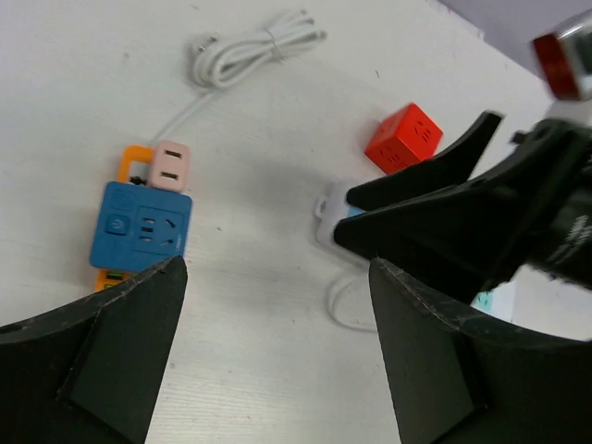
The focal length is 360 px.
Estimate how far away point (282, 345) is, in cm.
37.1
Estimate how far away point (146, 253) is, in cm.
24.3
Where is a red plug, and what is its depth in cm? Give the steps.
Location: (405, 139)
Edge pixels: (379, 167), (428, 117)
Apparent span = sqrt((428 - 379)^2 + (167 - 117)^2) = 70 px
Real span: about 8.1 cm
Depth = focal length * real span / apparent span = 360 * 8.1 / 70 = 41.7 cm
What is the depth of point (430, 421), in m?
0.09
